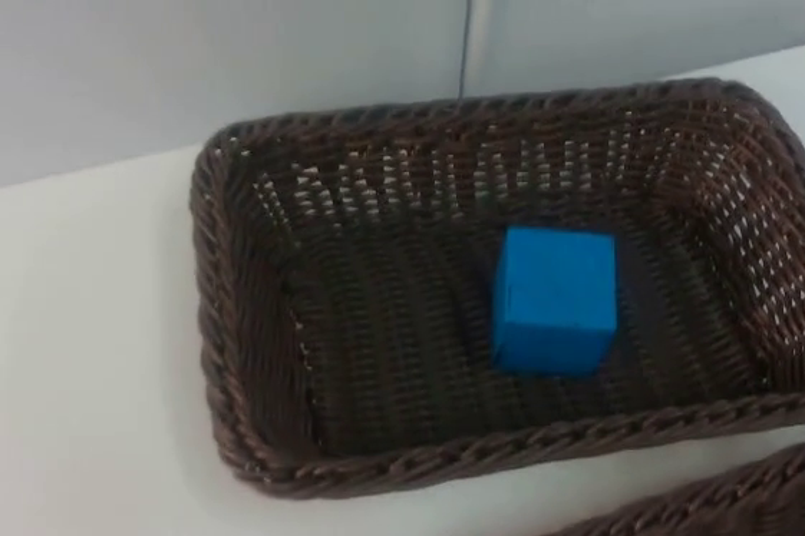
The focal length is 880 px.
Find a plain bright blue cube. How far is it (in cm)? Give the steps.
Location: (553, 326)
Edge pixels: (552, 375), (559, 229)
Size in pixels = √((559 − 552)² + (375 − 229)²) = 146 px
Real size ≈ 6.8 cm
Distance = focal length × real size ÷ size in pixels = 880 × 6.8 ÷ 146 = 41.0 cm
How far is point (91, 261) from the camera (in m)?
0.456
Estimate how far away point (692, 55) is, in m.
0.593
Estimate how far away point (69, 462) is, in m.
0.405
